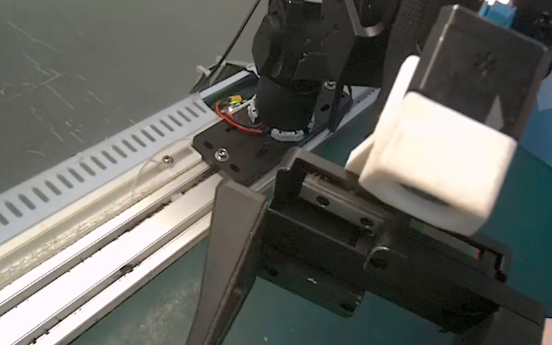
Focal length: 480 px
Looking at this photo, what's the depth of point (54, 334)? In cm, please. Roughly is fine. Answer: 36 cm.
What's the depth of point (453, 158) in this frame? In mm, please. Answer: 112 mm.
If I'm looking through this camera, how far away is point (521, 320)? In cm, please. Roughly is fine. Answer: 17 cm.
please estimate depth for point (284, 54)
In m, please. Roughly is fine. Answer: 0.45 m.
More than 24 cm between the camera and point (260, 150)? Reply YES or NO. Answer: YES.
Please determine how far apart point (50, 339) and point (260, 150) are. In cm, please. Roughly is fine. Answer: 26 cm.
